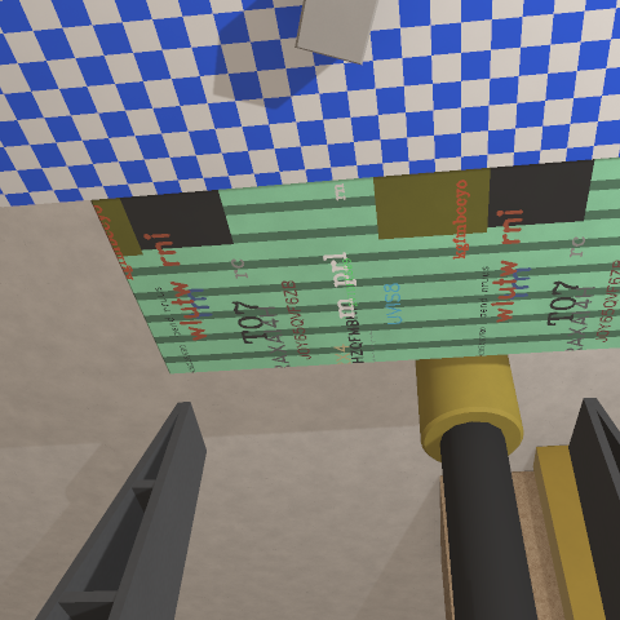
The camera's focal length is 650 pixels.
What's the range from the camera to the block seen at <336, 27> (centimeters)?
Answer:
Roughly 30.6 centimeters
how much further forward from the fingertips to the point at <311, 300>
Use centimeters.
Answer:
Roughly 27.4 centimeters
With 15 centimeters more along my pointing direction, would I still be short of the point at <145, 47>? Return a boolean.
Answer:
True
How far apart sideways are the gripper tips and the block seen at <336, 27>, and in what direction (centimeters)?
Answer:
2.2 centimeters left
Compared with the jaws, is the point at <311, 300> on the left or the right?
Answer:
Left
